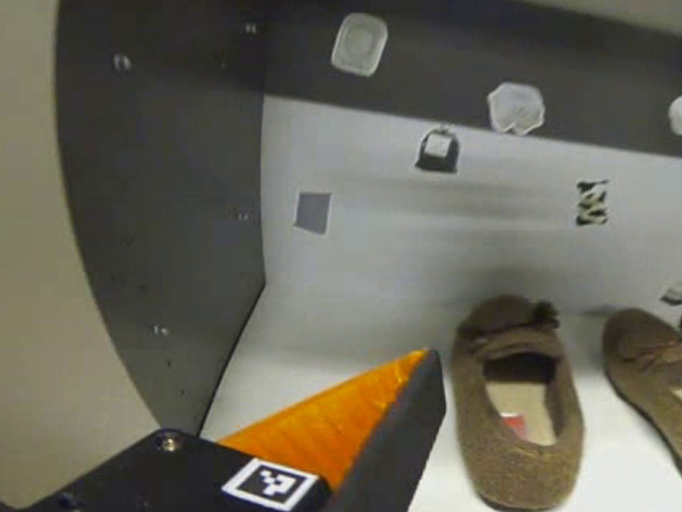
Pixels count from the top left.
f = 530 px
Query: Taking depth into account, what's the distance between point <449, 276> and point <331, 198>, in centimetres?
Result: About 13.3 centimetres.
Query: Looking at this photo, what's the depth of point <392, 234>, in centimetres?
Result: I'd say 45.0 centimetres.
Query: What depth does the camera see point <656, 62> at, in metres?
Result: Close to 0.318 metres.
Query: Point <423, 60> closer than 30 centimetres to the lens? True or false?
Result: False.
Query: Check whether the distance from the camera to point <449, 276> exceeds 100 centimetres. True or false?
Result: False.
